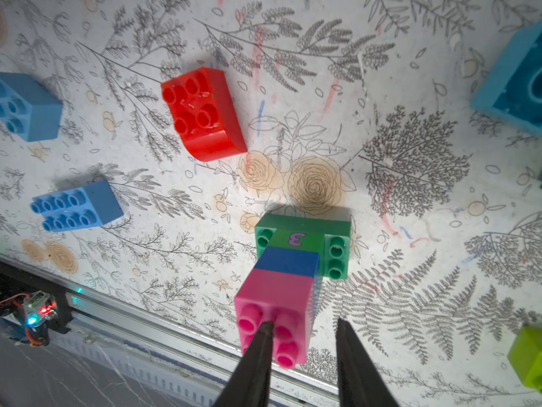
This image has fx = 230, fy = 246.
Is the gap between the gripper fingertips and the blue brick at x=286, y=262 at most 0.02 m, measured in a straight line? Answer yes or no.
No.
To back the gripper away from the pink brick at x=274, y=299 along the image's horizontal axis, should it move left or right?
right
